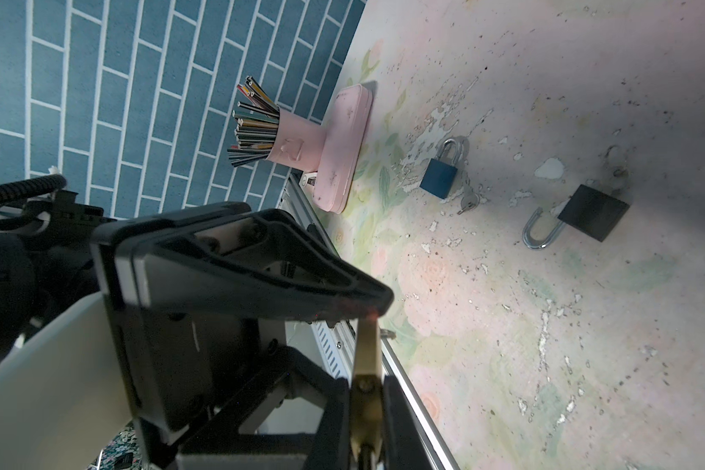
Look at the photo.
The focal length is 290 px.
> Shifting my gaze from the blue padlock at (437,177) to the black padlock at (594,213) in this shot, do my eyes move right or left?
right
> An arm moving in from the image's right side grabs the first object it reaches horizontally. Which is it, the blue padlock at (437,177) or the black padlock at (594,213)?
the black padlock
> Assuming they are the same real size, which would fill more of this camera's frame, the blue padlock at (437,177) or the black padlock at (594,213)?
the black padlock
